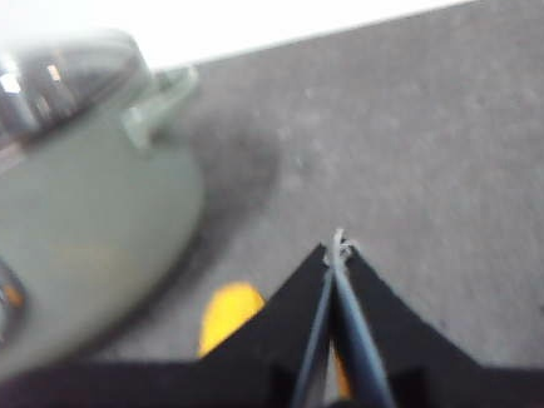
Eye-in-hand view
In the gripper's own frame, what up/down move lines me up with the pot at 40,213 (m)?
down: 0.067 metres
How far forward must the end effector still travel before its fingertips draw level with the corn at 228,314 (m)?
about 0.148 metres
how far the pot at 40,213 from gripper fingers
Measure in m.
about 0.233 metres
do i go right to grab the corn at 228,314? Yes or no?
no
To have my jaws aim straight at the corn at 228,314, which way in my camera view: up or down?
down
